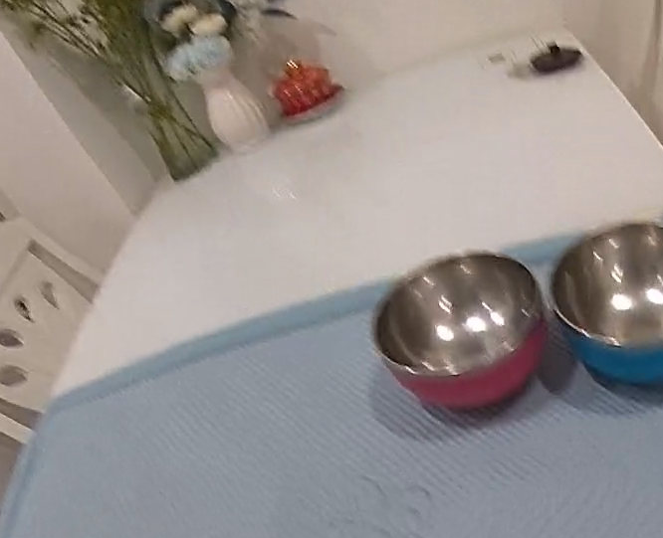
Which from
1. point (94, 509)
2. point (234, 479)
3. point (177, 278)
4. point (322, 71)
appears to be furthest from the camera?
point (322, 71)

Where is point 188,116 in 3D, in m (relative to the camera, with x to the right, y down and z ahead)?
(-0.257, -0.286, 1.073)

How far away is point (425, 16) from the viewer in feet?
3.281

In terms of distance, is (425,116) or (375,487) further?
(425,116)

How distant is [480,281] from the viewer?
441mm

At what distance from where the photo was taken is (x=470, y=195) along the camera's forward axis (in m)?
0.648

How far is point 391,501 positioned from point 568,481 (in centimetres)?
12.0

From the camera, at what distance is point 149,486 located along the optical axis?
0.504 metres

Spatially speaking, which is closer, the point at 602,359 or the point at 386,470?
the point at 602,359

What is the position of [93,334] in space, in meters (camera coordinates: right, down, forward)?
(-0.330, 0.073, 0.807)

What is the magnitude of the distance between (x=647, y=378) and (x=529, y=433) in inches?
3.46

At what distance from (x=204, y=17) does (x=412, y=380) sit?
780 millimetres

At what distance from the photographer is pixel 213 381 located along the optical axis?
0.572 m

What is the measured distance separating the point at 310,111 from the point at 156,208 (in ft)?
1.001

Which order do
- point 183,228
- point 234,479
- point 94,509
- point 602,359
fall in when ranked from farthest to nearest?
point 183,228, point 94,509, point 234,479, point 602,359

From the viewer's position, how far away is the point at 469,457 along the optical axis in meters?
0.385

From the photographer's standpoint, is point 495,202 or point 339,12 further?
point 339,12

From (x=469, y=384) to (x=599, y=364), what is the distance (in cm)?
8.6

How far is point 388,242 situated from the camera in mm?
639

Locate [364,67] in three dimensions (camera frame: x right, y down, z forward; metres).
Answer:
(0.049, -0.371, 1.072)

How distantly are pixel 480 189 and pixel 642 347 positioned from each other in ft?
1.154

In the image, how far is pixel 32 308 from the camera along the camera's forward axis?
889mm

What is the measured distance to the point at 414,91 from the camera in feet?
3.141
